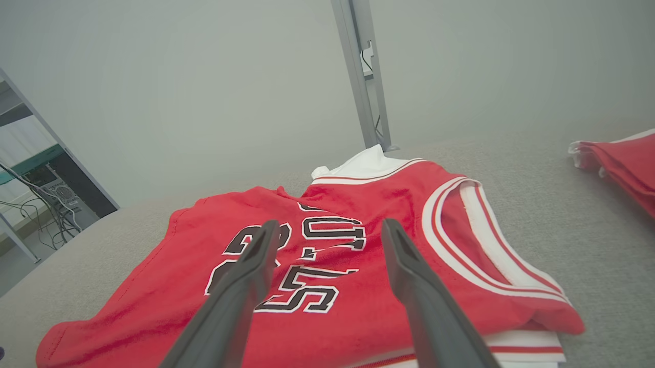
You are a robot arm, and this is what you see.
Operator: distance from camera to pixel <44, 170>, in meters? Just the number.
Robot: 1.037
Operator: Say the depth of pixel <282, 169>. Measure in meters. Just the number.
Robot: 0.766
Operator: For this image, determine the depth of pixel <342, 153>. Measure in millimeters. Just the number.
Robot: 718
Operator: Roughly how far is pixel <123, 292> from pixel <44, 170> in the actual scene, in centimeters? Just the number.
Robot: 126.8
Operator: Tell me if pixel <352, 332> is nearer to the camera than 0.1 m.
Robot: No
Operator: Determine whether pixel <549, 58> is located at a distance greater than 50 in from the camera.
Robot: No
